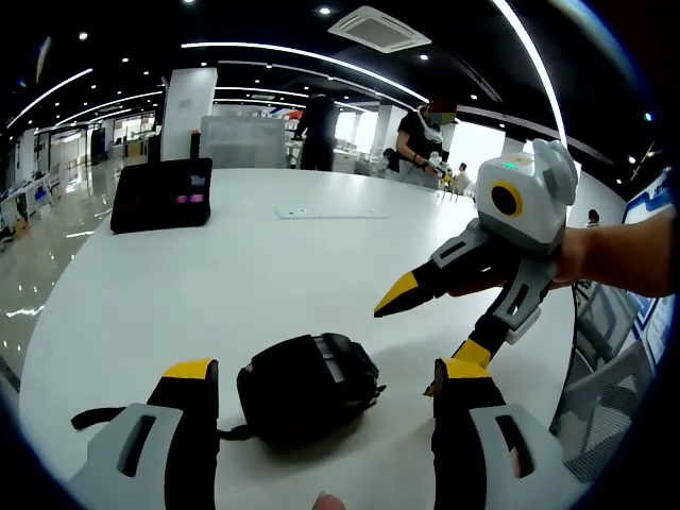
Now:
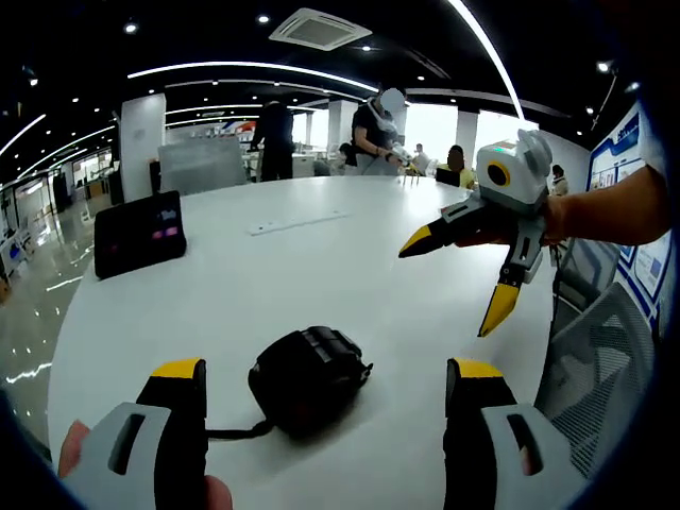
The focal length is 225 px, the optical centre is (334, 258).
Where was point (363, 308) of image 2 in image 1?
[385, 319]
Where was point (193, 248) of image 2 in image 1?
[216, 219]
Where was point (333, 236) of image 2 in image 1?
[364, 236]
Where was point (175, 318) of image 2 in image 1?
[179, 287]
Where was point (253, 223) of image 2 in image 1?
[284, 207]
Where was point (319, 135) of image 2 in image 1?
[364, 136]
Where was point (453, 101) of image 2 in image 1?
[502, 126]
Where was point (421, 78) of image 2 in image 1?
[474, 97]
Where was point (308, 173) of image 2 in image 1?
[348, 171]
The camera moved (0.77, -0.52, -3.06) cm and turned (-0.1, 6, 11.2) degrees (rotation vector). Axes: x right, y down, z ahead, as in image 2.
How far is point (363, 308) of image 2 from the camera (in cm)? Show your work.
Match in image 1: (385, 319)
Lens distortion: small
Corrected for the turn = (385, 319) rotated by (0.1, -6, -11.2) degrees = (371, 309)
Parallax in x = 371 − 363 = 8 px, too small to triangulate
Depth by eye ≈ 30.7 cm
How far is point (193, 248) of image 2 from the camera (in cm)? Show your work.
Match in image 1: (216, 219)
Lens distortion: too large to triangulate
Depth by eye ≈ 42.8 cm
